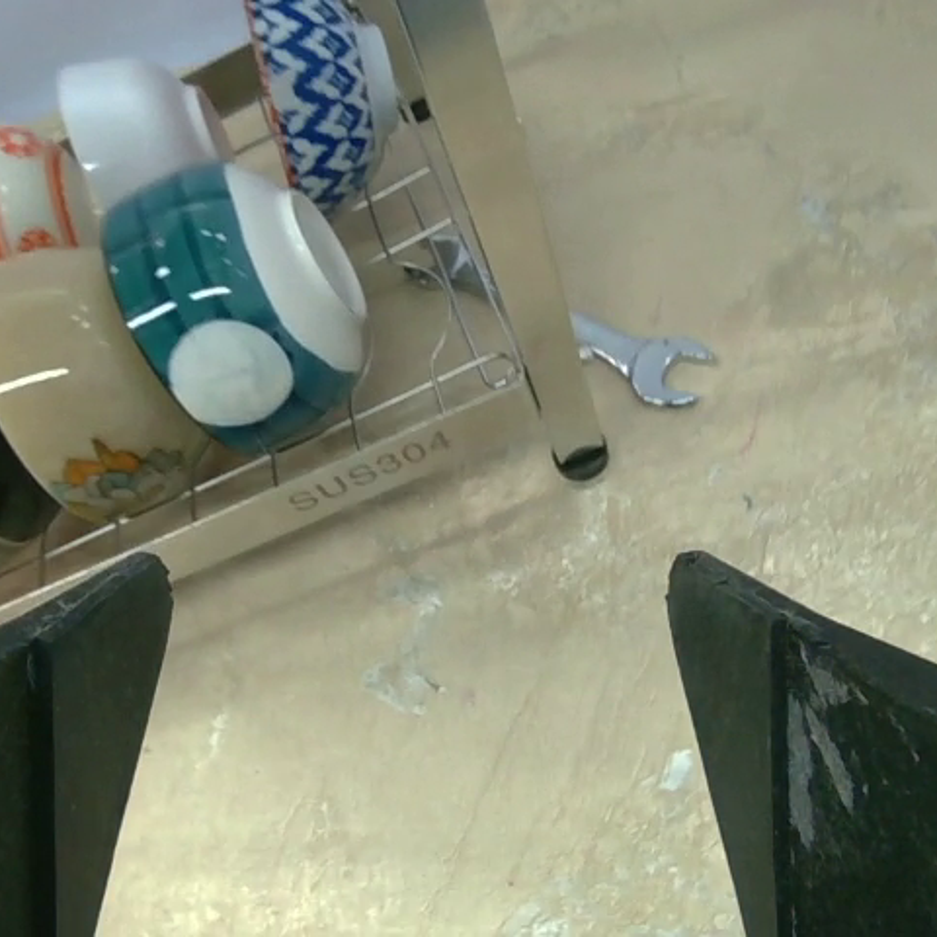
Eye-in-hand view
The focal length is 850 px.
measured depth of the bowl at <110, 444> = 12.3 inches
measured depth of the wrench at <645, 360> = 14.6 inches
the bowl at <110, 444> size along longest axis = 4.1 inches
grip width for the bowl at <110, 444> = 2.1 inches
